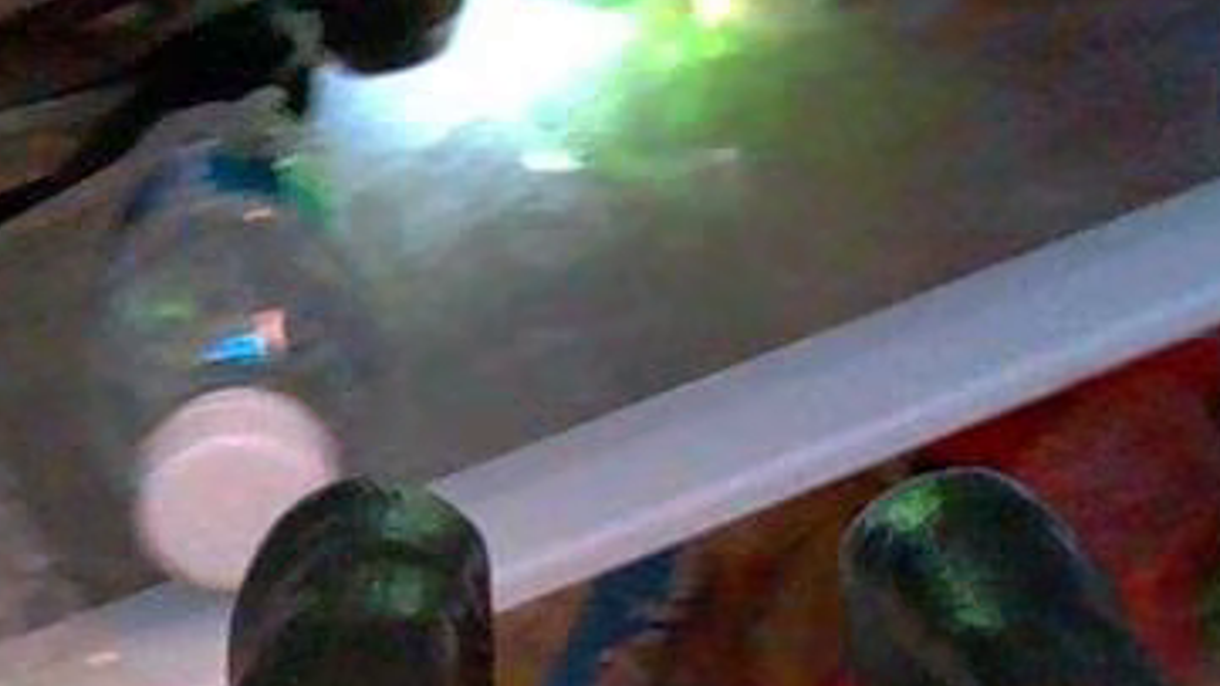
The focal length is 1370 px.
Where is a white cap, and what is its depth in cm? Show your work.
Location: (241, 451)
Opposite edges: (154, 555), (295, 400)
Size in pixels = sqrt((295 - 154)^2 + (555 - 400)^2) = 210 px
Actual size ≈ 3.2 cm
Distance = focal length * actual size / size in pixels = 1370 * 3.2 / 210 = 20.9 cm
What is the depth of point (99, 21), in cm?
39.7
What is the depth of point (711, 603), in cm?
37.7
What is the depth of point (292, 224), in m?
0.245
